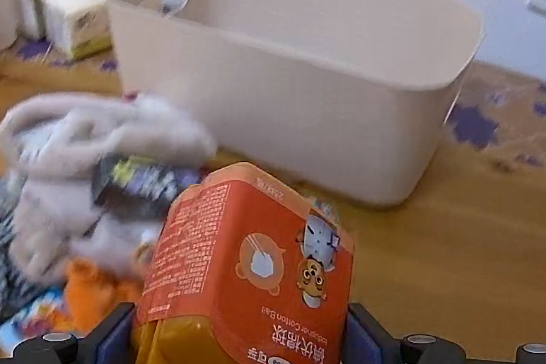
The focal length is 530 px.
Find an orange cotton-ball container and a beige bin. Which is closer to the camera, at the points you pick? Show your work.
Orange cotton-ball container: pixel (246, 292), depth ≈ 10.9 cm
Beige bin: pixel (302, 78), depth ≈ 33.8 cm
Compare the depths: 10.9 < 33.8
Closer: orange cotton-ball container
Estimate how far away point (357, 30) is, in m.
0.498
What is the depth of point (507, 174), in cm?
43.6
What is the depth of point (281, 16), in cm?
53.2
